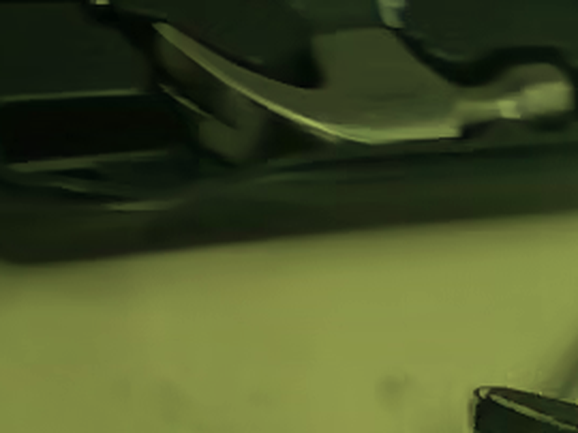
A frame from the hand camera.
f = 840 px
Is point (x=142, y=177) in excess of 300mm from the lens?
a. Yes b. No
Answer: b. No
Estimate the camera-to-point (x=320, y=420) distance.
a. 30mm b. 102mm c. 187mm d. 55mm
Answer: c. 187mm
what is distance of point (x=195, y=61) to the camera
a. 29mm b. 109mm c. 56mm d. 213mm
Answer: d. 213mm
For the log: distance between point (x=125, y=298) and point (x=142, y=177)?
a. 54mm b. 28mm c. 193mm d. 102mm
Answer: b. 28mm
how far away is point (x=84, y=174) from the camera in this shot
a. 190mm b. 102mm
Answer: a. 190mm
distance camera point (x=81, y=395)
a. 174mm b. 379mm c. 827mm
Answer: a. 174mm
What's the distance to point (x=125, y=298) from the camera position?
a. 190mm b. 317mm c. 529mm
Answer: a. 190mm
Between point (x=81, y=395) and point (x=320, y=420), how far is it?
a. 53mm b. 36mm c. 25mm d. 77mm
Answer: a. 53mm
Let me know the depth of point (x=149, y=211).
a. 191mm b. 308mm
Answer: a. 191mm
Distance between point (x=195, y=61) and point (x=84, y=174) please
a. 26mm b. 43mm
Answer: b. 43mm
